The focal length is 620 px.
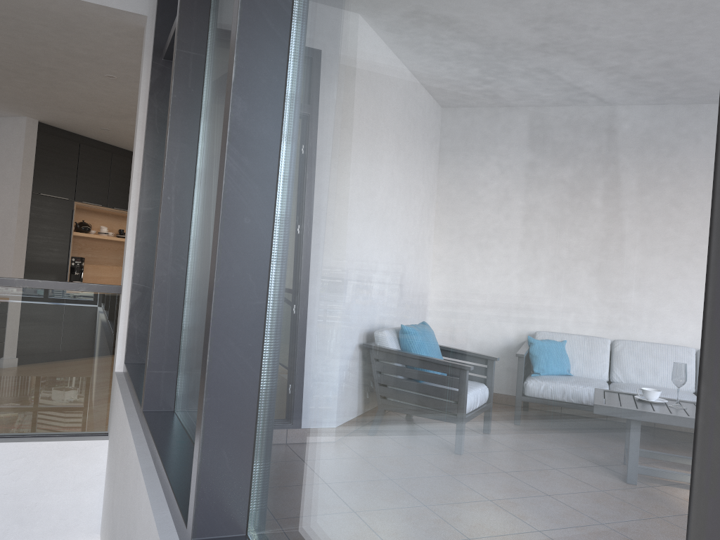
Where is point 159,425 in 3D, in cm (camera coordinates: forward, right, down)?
(228, -73, 57)

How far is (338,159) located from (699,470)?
0.87 meters

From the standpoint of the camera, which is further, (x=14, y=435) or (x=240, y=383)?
(x=14, y=435)

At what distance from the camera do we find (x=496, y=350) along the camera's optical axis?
2.07 feet

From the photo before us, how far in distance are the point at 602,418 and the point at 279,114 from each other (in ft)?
3.60

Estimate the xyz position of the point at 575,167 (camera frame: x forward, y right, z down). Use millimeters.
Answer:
(551, 190, -90)

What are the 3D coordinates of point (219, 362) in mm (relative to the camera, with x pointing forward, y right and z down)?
(1370, -308, 203)

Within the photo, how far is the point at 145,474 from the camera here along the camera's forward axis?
1917mm

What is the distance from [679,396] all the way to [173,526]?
1424 millimetres

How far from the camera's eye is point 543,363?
0.57 m

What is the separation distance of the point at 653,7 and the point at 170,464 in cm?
176

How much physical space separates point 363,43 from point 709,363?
0.87 meters

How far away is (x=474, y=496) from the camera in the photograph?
644 millimetres

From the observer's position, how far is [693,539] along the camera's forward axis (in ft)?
0.93

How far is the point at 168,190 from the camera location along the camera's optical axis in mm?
2506

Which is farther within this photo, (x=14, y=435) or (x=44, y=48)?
(x=44, y=48)

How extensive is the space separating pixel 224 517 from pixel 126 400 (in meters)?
1.73

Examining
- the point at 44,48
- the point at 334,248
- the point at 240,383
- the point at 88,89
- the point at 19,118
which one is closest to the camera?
the point at 334,248

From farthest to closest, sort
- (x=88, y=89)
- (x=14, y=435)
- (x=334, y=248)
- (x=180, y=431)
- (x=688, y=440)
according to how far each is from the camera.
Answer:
(x=88, y=89) → (x=14, y=435) → (x=180, y=431) → (x=334, y=248) → (x=688, y=440)

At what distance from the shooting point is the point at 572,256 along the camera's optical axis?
0.54 m

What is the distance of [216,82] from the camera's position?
2.30 m

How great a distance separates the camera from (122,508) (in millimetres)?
2439

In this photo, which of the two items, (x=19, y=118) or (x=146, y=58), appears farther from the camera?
(x=19, y=118)
